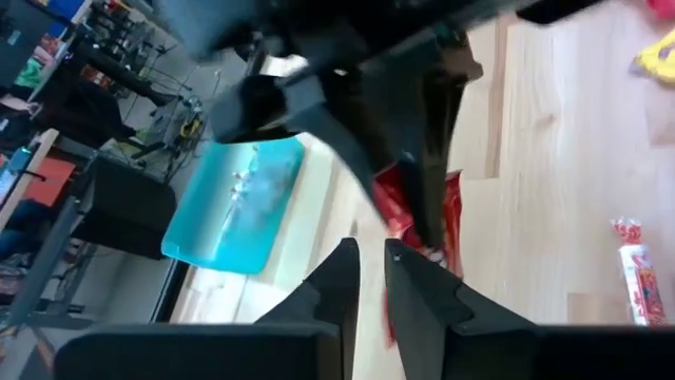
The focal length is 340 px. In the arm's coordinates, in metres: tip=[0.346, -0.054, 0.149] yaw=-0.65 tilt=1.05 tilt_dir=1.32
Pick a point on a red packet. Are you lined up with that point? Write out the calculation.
Red packet: pixel (390, 202)
Spot straight below the gripper: (495, 333)
Error right in the picture ≈ -0.001 m
Error up in the picture ≈ 0.029 m
Picture right, in the arm's axes = (cos(yaw), sin(yaw)) = (cos(-0.65), sin(-0.65)) = (0.796, -0.605)
Picture up, in the arm's axes = (-sin(yaw), cos(yaw)) = (0.605, 0.796)
Move = error right × picture right + error up × picture up = -0.001 × (0.796, -0.605) + 0.029 × (0.605, 0.796) = (0.017, 0.024) m
New position = tip + move = (0.346, -0.054) + (0.017, 0.024) = (0.363, -0.030) m
Length of the move = √(0.017² + 0.024²) = 0.029 m
Lined up (within 0.02 m)? 0.029 ≥ 0.02, so no
